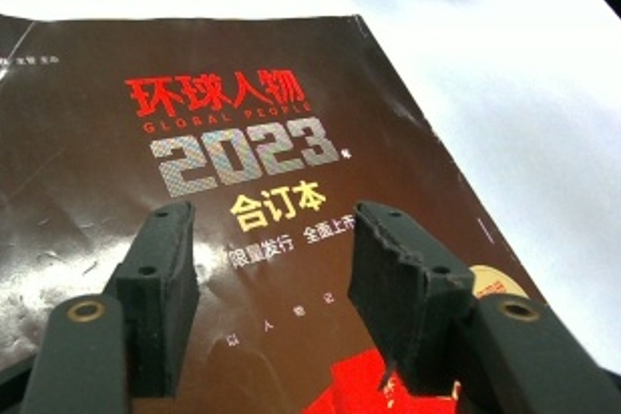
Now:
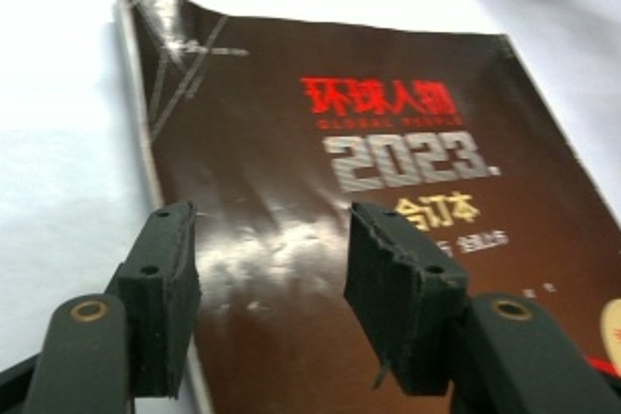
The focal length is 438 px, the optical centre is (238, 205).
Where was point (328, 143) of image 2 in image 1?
[155, 147]
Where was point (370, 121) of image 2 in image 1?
[206, 118]
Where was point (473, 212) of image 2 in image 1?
[320, 199]
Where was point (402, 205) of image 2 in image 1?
[240, 203]
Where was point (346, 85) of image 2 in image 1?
[179, 83]
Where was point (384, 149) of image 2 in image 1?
[221, 146]
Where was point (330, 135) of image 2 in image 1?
[158, 138]
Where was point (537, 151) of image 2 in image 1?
[392, 129]
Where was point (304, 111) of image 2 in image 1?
[127, 116]
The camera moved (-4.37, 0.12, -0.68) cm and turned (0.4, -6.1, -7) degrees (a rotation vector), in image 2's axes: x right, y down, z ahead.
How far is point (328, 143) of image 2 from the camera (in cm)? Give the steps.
Same point in image 1: (155, 147)
Lens distortion: small
With the camera's turn undone = (155, 147) rotated by (-0.4, 6.1, 7) degrees = (210, 144)
Shift in x = 210 - 328 = -118 px
Pixels from centre = 210 - 238 = -28 px
Depth = (focal length * move right - pixels from centre * move ahead) / shift = (438 * (-4.37) - (-28) * (-0.68)) / (-118) = (-1914.06 - 19.04) / (-118) = -1933.1 / (-118) = 16.4 cm
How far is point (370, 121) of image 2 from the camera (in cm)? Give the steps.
Same point in image 1: (206, 118)
Lens distortion: small
With the camera's turn undone = (206, 118) rotated by (-0.4, 6.1, 7) degrees = (263, 121)
Shift in x = 263 - 370 = -107 px
Pixels from centre = 263 - 238 = 25 px
Depth = (focal length * move right - pixels from centre * move ahead) / shift = (438 * (-4.37) - 25 * (-0.68)) / (-107) = (-1914.06 - (-17)) / (-107) = -1897.06 / (-107) = 17.7 cm
